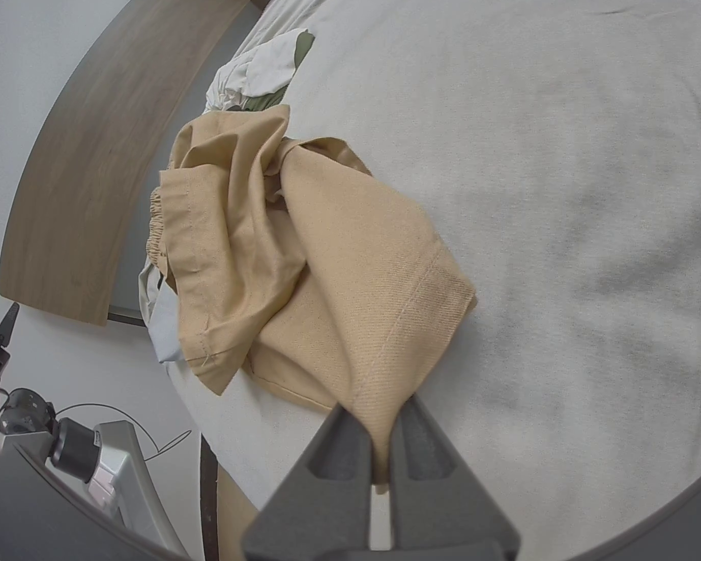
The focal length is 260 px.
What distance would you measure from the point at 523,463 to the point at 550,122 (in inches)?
6.79

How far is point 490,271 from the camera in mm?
120

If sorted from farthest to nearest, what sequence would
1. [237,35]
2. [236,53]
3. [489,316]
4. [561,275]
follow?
[237,35] > [236,53] > [489,316] > [561,275]

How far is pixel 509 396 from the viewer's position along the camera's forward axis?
0.345 ft

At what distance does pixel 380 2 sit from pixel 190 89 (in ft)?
2.84

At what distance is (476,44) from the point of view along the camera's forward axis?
0.433ft

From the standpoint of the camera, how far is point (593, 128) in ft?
0.28

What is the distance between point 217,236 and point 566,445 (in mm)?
211

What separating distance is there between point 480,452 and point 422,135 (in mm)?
191

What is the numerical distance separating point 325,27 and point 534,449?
531mm

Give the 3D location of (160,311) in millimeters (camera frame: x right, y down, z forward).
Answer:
(-310, 59, 386)

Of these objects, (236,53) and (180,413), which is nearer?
(236,53)

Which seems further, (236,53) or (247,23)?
(247,23)

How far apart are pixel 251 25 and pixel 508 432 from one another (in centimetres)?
147.2

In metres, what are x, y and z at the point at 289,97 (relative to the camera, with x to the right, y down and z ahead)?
(-0.090, -0.247, 0.308)

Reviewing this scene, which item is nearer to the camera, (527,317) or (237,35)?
(527,317)

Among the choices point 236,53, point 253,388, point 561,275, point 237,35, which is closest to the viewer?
point 561,275

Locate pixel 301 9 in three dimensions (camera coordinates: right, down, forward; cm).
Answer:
(-12.9, -59.2, 39.8)

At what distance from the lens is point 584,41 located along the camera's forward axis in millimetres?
80

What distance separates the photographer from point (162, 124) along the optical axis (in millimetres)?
673

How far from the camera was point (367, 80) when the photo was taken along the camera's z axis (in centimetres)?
20.8

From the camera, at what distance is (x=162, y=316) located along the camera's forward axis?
1.236 feet

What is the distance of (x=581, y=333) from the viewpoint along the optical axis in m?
0.09
